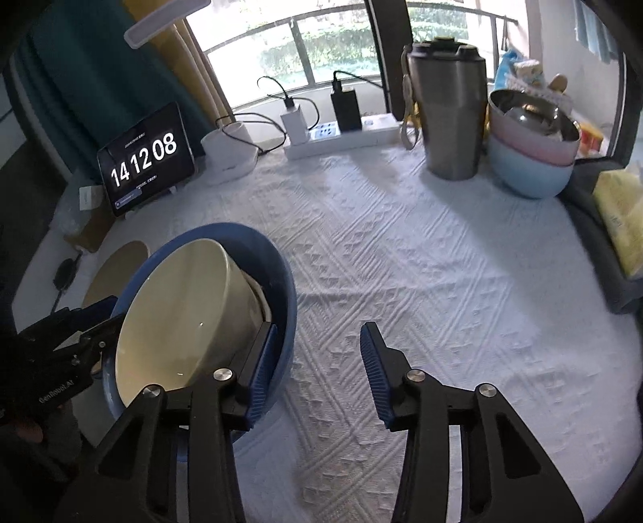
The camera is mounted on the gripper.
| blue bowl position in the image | column 281, row 274 |
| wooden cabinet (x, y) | Wooden cabinet not found |
